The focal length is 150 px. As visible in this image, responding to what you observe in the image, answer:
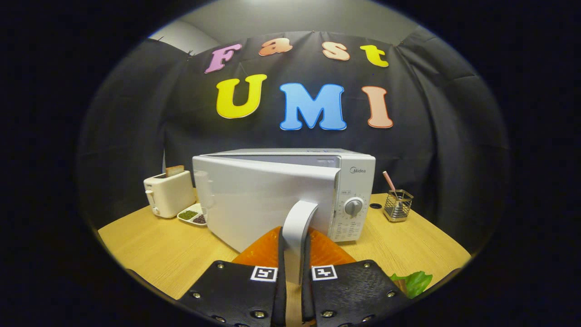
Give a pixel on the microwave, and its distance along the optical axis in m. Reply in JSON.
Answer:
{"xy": [290, 195], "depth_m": 0.145}

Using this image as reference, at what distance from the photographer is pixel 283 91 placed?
2.211ft

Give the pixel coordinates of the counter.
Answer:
(159, 254)

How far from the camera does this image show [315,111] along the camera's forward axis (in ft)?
2.208

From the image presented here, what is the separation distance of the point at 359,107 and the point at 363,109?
0.082 feet

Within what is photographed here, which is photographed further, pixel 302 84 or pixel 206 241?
pixel 302 84

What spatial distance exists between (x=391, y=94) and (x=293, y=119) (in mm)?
608

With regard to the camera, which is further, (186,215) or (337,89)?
(337,89)

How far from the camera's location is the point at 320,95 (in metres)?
0.660

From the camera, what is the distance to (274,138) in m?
0.708

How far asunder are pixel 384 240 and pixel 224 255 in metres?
0.400

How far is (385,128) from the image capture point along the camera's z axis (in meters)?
0.643

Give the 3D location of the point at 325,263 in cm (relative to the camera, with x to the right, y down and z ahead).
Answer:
(2.1, 7.2, 7.9)

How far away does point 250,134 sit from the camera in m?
0.715

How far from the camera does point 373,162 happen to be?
0.256 m

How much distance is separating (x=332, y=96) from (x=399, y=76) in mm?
537

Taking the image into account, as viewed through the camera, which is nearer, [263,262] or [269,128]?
[263,262]

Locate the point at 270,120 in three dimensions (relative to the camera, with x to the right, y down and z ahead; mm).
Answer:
(-121, -279, 699)

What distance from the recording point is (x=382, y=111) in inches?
25.01
